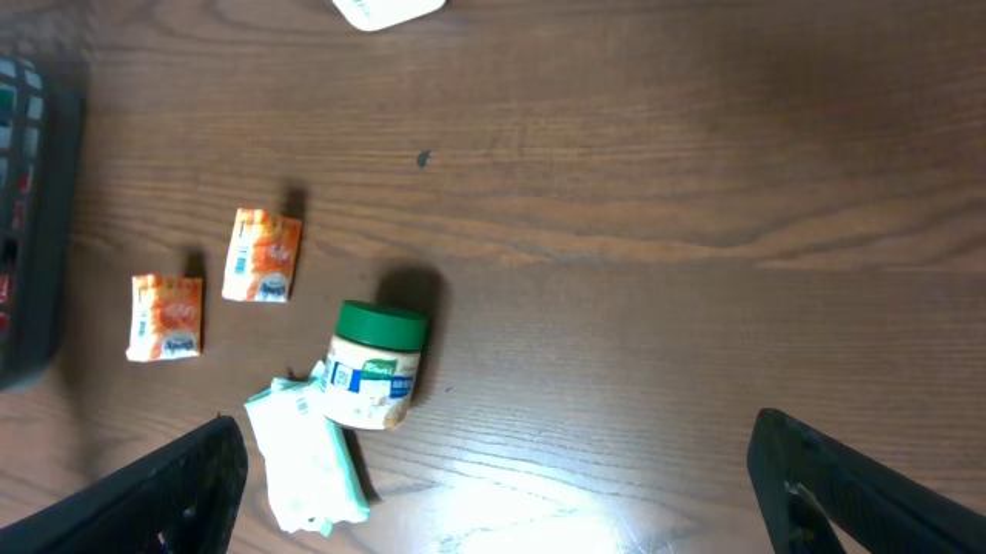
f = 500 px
With respect to the green-lidded jar at (381, 331), what is the relative position of the packet at (262, 256) along the camera's left/right, up/down and forward/back axes?
left 0.108m, up 0.055m and forward 0.055m

Would the robot find the packet too wide for its fingers, which open to 0.12m? Write 1 for yes and 0 for no.
0

